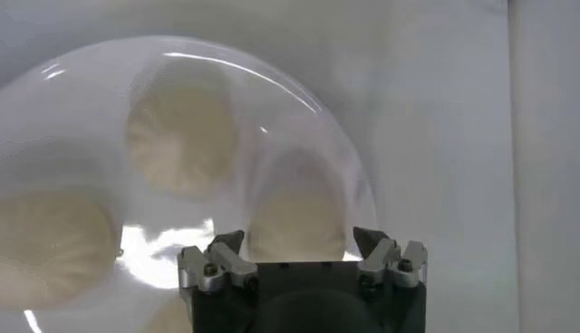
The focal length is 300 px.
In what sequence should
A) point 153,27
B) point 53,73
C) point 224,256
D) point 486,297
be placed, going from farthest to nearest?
point 486,297, point 153,27, point 53,73, point 224,256

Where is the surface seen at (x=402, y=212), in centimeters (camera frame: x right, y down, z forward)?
(10.5, 3.8, 28.1)

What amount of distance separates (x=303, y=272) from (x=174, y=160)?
0.466 ft

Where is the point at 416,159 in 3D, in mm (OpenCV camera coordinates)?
(120, -12, 287)

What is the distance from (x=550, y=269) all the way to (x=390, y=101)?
0.802ft

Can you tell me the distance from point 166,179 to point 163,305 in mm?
100

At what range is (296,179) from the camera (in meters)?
0.27

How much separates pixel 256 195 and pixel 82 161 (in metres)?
0.14

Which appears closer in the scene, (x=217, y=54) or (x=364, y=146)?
(x=217, y=54)

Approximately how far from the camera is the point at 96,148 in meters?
0.23

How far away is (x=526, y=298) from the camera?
302mm

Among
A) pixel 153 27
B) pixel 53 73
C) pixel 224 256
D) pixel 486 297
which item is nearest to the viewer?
pixel 224 256

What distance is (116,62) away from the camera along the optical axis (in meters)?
0.22

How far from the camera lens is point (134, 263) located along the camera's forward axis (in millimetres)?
233

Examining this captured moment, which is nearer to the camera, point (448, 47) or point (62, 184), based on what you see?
point (62, 184)

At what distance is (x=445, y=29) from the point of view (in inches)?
11.78

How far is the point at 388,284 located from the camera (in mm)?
149

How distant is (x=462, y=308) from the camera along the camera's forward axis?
0.29 metres

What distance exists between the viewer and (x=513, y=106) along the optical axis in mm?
310

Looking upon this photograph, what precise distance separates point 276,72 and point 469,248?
25.0 cm

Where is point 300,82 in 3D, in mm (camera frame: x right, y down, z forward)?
(7, -80, 268)

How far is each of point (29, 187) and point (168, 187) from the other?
0.307 ft

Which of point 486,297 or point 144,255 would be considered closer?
point 144,255
